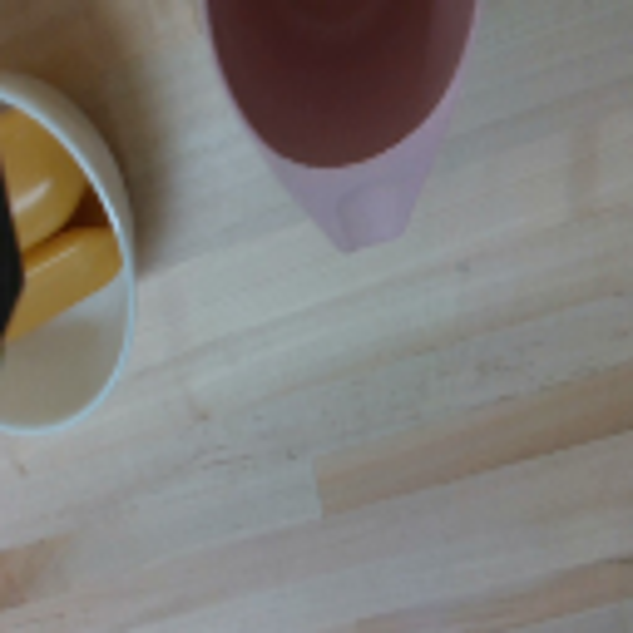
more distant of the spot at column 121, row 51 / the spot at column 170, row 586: The spot at column 170, row 586.
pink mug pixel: column 338, row 101
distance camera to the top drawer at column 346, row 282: Top drawer not visible.
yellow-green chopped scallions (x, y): Not in this picture.
